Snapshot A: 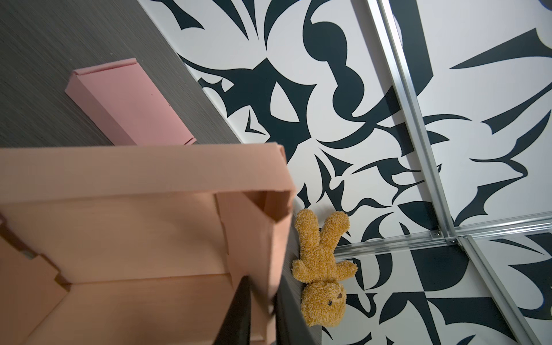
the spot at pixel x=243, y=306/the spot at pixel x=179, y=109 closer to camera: spot at pixel x=243, y=306
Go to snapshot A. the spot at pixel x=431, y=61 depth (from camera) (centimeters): 40
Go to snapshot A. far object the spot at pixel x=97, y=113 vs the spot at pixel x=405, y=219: spot at pixel x=405, y=219
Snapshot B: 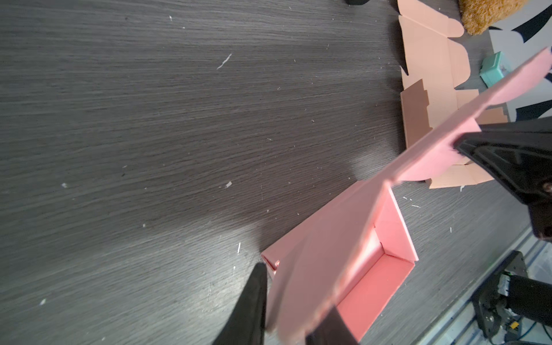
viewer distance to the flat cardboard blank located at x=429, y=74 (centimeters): 35
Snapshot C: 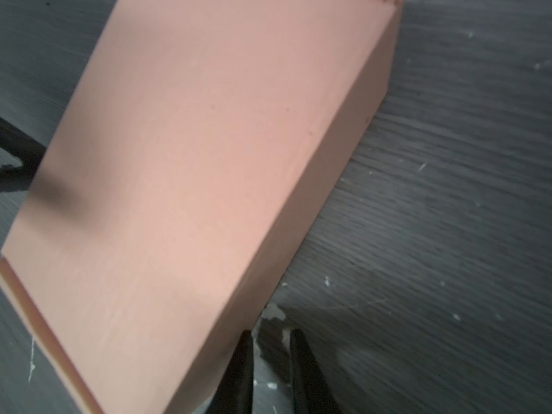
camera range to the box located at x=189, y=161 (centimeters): 8
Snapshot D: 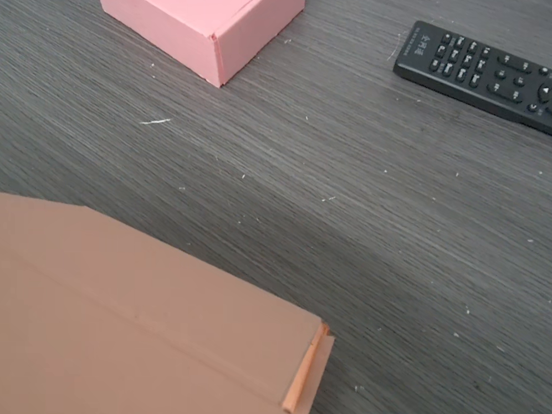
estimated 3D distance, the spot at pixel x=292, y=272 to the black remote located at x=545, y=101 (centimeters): 19
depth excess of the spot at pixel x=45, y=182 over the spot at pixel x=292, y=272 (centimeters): 4
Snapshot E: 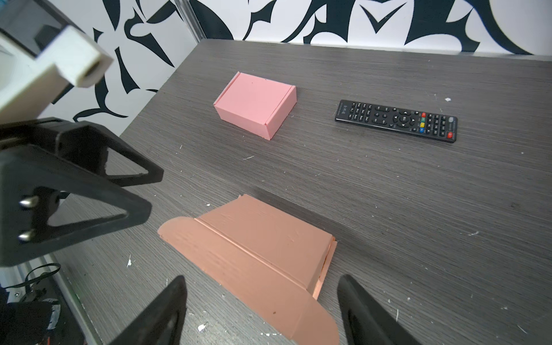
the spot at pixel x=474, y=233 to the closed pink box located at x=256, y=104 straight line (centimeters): 38
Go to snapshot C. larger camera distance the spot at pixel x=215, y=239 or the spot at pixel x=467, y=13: spot at pixel x=467, y=13
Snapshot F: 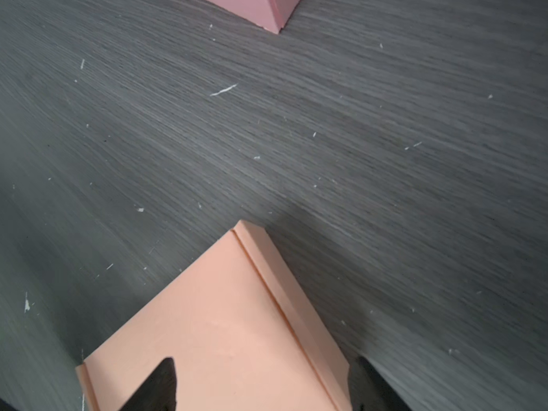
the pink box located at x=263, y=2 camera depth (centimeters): 18
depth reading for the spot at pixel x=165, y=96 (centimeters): 23
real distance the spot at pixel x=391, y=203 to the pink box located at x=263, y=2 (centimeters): 14
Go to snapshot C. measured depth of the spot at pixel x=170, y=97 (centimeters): 8
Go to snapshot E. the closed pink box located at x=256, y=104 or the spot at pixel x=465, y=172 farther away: closed pink box located at x=256, y=104
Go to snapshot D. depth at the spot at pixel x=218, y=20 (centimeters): 26
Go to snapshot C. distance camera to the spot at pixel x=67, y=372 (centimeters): 8
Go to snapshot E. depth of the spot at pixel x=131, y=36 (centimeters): 58
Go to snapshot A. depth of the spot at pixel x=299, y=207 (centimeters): 73
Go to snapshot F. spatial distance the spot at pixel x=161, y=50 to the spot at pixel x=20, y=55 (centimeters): 24
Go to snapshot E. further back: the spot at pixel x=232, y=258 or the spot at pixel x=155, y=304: spot at pixel x=232, y=258
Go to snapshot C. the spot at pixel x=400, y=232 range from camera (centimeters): 9
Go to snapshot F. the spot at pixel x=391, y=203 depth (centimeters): 16
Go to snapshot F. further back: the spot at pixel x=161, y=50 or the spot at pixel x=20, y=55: spot at pixel x=20, y=55
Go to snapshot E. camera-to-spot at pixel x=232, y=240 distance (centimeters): 20
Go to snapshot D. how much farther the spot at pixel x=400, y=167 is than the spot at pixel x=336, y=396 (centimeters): 6
